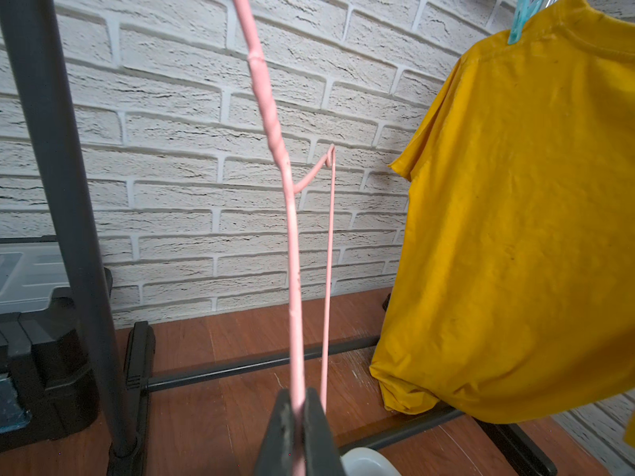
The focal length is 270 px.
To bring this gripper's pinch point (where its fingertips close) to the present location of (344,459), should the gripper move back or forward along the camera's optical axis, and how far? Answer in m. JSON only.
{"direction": "forward", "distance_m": 0.193}

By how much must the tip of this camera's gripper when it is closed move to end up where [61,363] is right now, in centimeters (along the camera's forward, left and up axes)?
(16.4, 26.3, -7.1)

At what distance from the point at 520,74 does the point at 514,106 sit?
3.7cm

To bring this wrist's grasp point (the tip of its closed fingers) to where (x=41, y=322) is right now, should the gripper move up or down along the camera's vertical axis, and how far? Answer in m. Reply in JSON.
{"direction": "down", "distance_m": 0.027}

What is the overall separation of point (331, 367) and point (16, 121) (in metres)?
0.58

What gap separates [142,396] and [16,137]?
0.36 meters

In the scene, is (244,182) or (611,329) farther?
(244,182)

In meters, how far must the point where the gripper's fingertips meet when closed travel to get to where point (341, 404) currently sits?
0.42

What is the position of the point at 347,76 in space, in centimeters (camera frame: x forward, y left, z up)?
(47.6, -4.9, 26.2)

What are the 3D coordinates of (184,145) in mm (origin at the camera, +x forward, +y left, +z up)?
(408, 209, 135)

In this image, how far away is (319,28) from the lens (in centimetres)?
42.0

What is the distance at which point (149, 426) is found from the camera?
348 millimetres

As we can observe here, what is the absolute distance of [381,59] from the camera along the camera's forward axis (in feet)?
1.61

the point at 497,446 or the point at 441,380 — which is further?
the point at 497,446

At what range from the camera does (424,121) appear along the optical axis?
48.3cm

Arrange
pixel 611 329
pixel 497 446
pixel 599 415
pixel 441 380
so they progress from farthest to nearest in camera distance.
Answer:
pixel 599 415 > pixel 497 446 > pixel 441 380 > pixel 611 329

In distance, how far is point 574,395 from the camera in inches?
11.91

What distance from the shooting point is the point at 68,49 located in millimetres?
303

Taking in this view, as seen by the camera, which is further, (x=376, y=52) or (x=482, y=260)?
(x=376, y=52)

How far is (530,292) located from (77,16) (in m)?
0.61

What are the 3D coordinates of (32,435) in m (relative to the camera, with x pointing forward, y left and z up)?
(0.282, 0.334, -0.216)

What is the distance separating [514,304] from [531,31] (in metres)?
0.32

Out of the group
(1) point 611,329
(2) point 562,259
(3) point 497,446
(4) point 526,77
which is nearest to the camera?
(1) point 611,329

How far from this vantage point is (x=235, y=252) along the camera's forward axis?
53.7cm

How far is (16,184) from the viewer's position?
1.094ft

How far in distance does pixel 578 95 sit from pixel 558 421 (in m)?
0.60

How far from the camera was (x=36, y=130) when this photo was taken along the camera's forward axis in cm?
13.7
